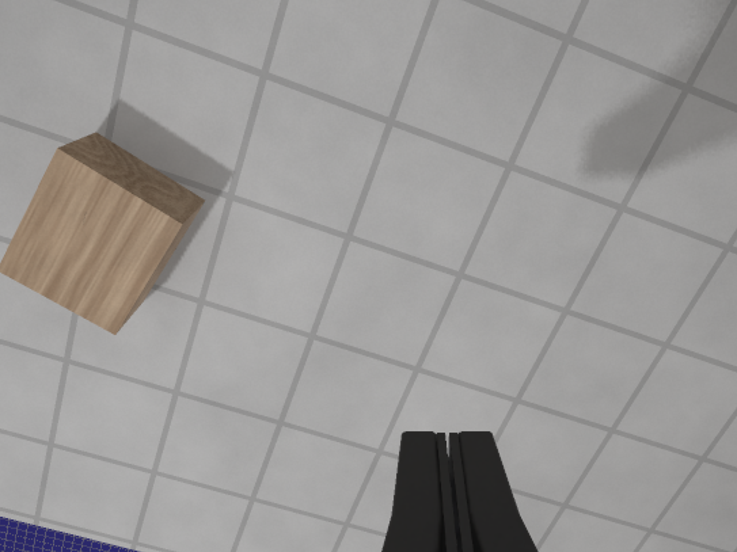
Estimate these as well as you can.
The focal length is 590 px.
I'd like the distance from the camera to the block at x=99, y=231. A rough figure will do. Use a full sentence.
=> The camera is separated from the block at x=99, y=231 by 208 millimetres.
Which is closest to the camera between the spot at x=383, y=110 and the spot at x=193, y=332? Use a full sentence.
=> Between the spot at x=383, y=110 and the spot at x=193, y=332, the one that comes first in depth is the spot at x=383, y=110.
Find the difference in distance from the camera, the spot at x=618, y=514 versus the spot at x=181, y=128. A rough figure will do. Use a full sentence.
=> In this image, the spot at x=618, y=514 is behind the spot at x=181, y=128 by roughly 72 millimetres.
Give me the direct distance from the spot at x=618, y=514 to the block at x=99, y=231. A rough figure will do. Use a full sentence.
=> The direct distance between the spot at x=618, y=514 and the block at x=99, y=231 works out to 269 millimetres.
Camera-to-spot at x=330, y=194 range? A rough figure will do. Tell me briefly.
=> The depth of the spot at x=330, y=194 is 230 millimetres.
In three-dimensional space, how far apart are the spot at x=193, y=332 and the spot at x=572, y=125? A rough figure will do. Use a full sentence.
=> Measured point to point, the spot at x=193, y=332 and the spot at x=572, y=125 are 175 millimetres apart.
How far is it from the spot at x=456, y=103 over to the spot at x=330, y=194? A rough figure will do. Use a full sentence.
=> The straight-line distance between the spot at x=456, y=103 and the spot at x=330, y=194 is 59 millimetres.
